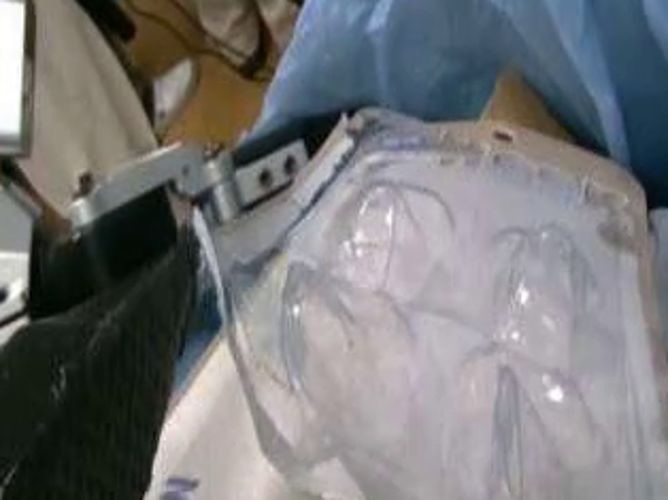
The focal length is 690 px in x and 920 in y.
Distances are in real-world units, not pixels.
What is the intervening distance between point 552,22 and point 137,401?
173 millimetres

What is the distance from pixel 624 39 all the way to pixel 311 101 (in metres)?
0.115

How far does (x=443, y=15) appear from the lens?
249mm

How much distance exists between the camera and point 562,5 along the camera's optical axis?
21.0 centimetres

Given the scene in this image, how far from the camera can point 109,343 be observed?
0.090 m

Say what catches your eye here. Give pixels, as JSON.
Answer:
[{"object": "flat white packet", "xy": [466, 447]}]

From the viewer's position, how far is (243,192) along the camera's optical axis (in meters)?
0.252

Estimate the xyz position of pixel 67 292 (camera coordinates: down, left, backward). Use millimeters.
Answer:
(11, 90, -247)

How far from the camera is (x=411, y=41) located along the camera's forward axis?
25.6 cm

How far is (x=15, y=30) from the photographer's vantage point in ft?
0.775

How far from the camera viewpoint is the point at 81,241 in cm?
24.5

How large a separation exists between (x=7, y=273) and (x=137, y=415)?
6.54 inches

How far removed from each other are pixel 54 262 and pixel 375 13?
13.0 cm

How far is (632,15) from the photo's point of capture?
208 millimetres

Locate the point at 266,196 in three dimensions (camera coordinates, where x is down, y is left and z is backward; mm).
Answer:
(-14, 23, -252)
